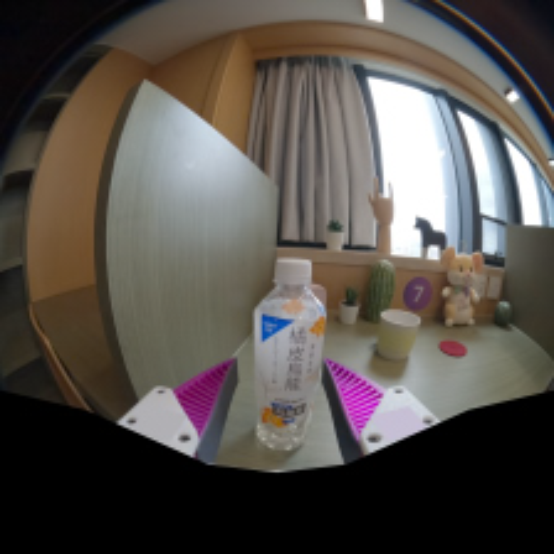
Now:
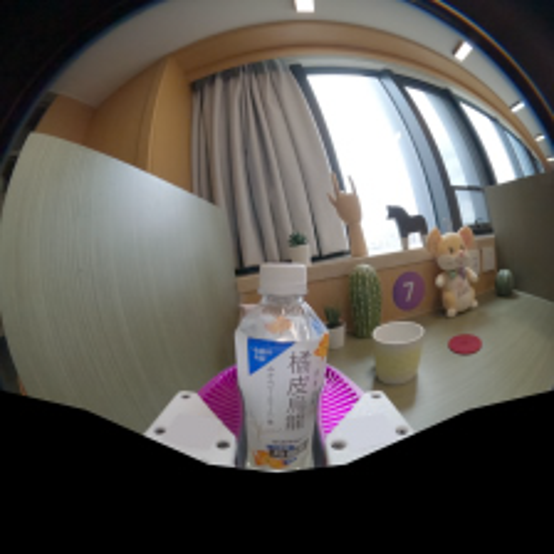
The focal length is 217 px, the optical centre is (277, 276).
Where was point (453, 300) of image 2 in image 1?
[453, 312]
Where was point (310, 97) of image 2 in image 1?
[368, 100]
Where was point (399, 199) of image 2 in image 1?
[429, 212]
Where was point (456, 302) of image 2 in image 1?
[455, 315]
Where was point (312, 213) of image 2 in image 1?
[350, 207]
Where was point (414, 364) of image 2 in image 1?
[407, 346]
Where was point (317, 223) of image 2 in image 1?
[353, 217]
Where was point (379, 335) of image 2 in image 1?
[385, 315]
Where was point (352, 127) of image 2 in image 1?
[401, 136]
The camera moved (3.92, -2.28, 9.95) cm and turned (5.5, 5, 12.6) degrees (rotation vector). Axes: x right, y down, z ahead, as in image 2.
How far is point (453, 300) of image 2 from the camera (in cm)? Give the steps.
Match in image 1: (453, 312)
Lens distortion: too large to triangulate
Estimated depth: about 45.2 cm
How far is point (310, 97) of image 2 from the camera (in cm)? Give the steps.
Match in image 1: (368, 100)
Lens distortion: too large to triangulate
Estimated depth: about 99.2 cm
